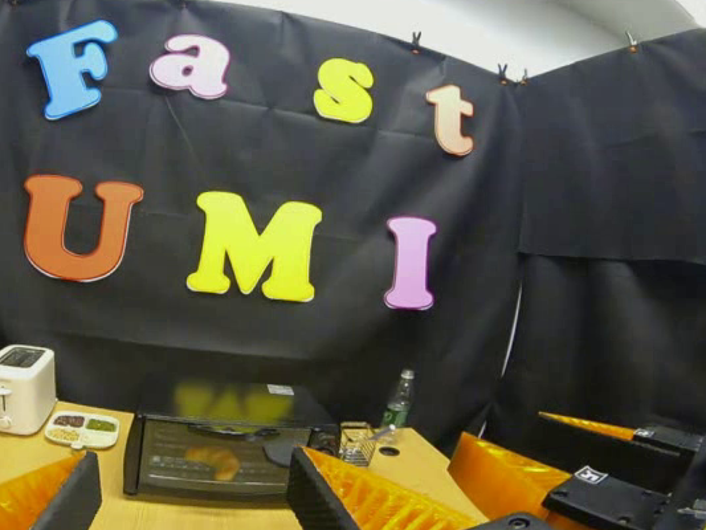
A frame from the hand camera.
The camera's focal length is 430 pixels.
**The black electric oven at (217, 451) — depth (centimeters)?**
About 54.3 cm

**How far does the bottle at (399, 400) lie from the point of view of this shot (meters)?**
About 0.920 m

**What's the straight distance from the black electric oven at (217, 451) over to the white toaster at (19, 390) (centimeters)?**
About 39.7 cm

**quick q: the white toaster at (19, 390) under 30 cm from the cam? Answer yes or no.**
No

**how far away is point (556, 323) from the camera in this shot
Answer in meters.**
About 1.112 m

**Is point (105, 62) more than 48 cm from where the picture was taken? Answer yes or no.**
Yes

